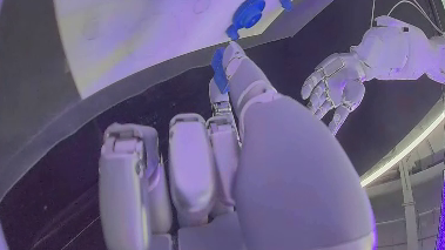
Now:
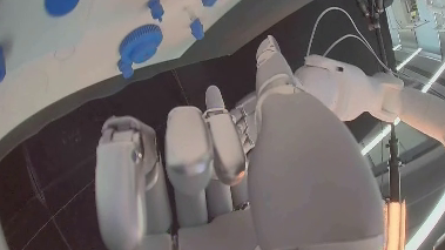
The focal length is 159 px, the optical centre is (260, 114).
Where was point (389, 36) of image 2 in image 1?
[441, 6]
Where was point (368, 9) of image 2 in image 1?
out of view
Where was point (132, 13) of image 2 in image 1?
out of view
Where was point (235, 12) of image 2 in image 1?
out of view
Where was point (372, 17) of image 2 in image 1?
out of view
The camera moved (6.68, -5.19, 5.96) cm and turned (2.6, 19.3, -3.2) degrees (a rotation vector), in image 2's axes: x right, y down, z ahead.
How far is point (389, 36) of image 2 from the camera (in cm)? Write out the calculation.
In image 1: (441, 6)
Lens distortion: too large to triangulate
Depth ≈ 104.5 cm
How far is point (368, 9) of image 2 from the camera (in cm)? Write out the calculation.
In image 1: out of view, so can't triangulate
Depth ≈ 53.4 cm
